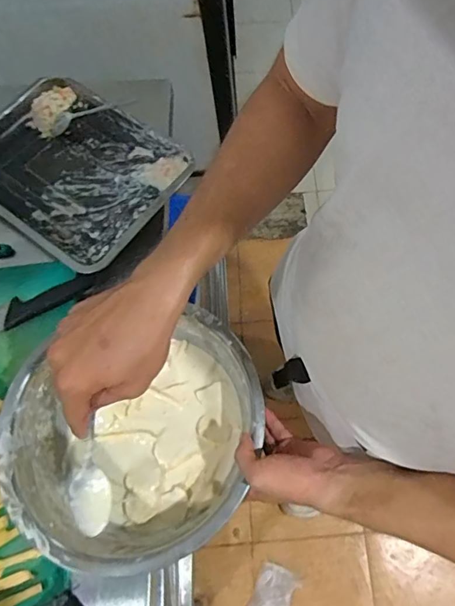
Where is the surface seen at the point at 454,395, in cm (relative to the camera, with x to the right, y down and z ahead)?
(13.0, 5.2, 26.2)

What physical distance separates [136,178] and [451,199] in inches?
24.67

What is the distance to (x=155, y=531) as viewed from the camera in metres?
0.57

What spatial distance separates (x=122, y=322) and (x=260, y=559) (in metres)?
1.11

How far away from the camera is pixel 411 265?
24.6cm

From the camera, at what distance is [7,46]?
105.6 centimetres

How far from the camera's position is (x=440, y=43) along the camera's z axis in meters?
0.18

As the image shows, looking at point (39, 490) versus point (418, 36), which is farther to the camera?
point (39, 490)

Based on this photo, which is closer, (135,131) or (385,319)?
(385,319)

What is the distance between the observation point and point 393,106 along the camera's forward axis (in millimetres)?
211

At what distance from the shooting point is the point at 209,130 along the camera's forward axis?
1348 millimetres

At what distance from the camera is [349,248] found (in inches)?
12.40

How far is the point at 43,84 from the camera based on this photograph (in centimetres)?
79.3

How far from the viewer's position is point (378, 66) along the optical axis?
0.21 m

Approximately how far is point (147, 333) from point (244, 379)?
21.0 centimetres

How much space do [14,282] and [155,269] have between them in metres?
0.40

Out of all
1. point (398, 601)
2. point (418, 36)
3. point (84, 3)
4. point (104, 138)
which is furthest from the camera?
point (398, 601)

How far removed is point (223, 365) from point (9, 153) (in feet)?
1.64

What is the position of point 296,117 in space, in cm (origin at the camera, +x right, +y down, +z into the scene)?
(6.1, -16.4, 39.3)

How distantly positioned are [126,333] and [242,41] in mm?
1822

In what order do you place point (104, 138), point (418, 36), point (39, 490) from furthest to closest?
point (104, 138), point (39, 490), point (418, 36)

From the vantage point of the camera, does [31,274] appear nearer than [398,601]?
Yes

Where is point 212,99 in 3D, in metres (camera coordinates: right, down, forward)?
(-0.039, -0.567, 1.254)
